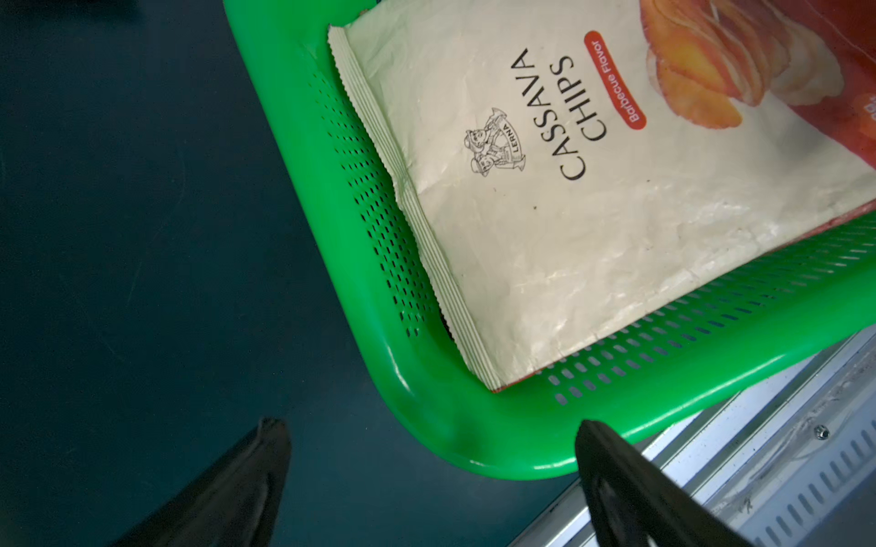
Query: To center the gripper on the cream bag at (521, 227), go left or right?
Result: right
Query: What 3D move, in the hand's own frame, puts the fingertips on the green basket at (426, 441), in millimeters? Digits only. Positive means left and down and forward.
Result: (3, 20, 14)
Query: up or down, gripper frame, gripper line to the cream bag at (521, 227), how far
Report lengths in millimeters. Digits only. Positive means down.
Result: -38
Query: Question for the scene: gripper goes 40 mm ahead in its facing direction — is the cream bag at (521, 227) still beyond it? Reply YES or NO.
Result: YES
